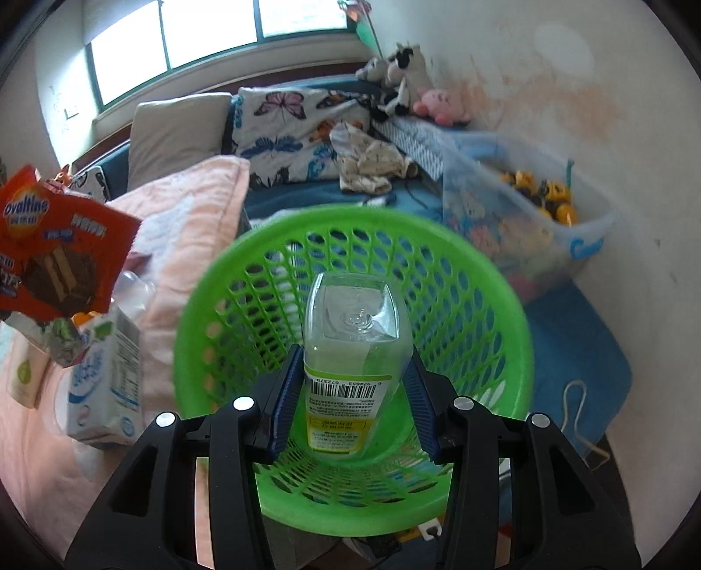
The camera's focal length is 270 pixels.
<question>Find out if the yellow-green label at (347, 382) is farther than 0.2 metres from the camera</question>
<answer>No.</answer>
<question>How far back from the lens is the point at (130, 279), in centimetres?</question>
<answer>24.0 centimetres.</answer>
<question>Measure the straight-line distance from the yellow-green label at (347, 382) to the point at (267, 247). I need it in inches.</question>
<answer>6.7 inches.</answer>
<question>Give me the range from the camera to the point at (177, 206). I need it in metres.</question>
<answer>0.337 metres.</answer>
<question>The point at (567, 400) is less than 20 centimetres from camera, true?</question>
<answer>No.</answer>
